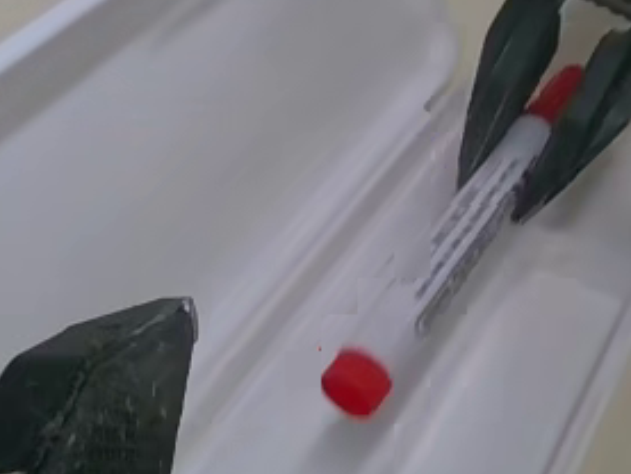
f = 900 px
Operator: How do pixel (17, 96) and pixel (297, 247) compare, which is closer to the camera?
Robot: pixel (17, 96)
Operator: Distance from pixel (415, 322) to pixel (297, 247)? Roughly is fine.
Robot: 5 cm
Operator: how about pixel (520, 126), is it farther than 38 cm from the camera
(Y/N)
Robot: N
